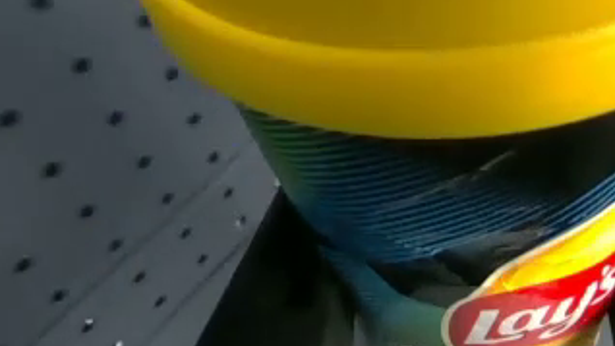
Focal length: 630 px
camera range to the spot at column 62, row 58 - 0.23 meters
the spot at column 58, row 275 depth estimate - 0.27 meters
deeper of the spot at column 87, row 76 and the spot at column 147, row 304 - The spot at column 147, row 304
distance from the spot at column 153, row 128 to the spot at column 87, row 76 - 0.04 meters
